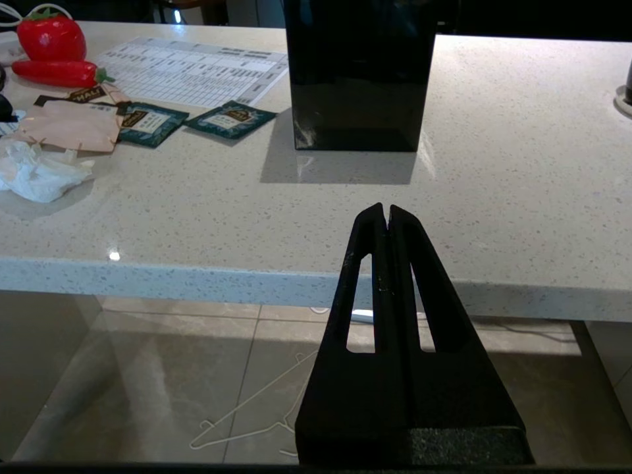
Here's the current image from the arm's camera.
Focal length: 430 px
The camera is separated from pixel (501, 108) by 50.9 cm.
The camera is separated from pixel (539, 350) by 121.4 cm.
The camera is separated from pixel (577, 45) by 65.9 cm.
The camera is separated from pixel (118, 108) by 50.7 cm.
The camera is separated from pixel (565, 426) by 106.5 cm.
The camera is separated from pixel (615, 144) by 44.0 cm.
